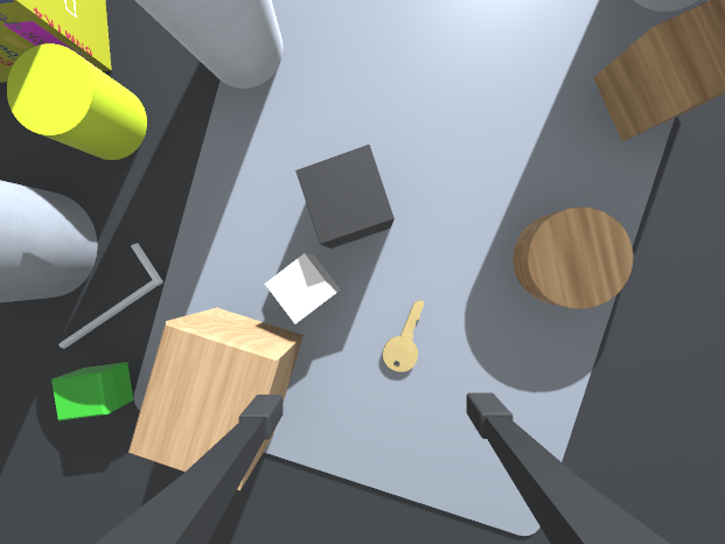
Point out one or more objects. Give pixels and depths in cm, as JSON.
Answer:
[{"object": "cube", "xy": [346, 197], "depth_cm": 15.5}, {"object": "cylinder", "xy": [573, 258], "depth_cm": 16.9}, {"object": "hex key", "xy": [123, 302], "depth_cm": 19.9}, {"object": "block", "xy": [302, 286], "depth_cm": 16.8}]

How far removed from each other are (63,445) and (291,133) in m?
0.25

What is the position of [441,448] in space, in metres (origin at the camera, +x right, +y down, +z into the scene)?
(0.048, 0.108, 0.194)

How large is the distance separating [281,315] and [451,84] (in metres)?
0.17

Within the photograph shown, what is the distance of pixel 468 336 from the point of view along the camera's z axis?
0.630 ft

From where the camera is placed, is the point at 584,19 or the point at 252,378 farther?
the point at 584,19

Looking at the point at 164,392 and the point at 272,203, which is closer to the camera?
the point at 164,392

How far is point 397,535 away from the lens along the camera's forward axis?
0.20 metres

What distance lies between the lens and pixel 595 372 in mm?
192

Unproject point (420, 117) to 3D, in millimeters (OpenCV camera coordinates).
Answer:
(35, -93, 191)

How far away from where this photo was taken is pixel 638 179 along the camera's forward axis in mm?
186

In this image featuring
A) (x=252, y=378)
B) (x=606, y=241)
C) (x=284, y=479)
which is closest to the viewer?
(x=252, y=378)

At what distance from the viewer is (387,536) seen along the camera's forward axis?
0.653 feet

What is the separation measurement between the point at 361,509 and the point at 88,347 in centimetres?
20.4

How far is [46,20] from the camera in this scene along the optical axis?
0.16 metres

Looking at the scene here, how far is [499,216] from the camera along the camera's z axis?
7.48 inches

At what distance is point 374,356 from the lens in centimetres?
19.5

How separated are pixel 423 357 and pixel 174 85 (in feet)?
0.75
